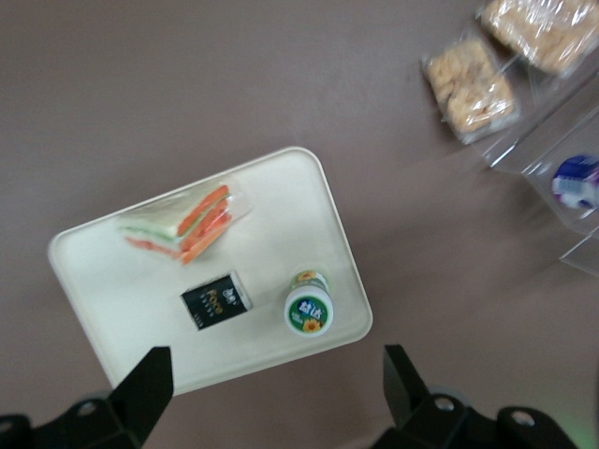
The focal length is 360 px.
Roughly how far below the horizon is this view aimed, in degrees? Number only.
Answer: 79
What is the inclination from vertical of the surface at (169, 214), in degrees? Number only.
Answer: 17
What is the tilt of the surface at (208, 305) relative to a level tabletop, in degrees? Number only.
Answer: 1
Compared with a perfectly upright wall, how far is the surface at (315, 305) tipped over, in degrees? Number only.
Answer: 89
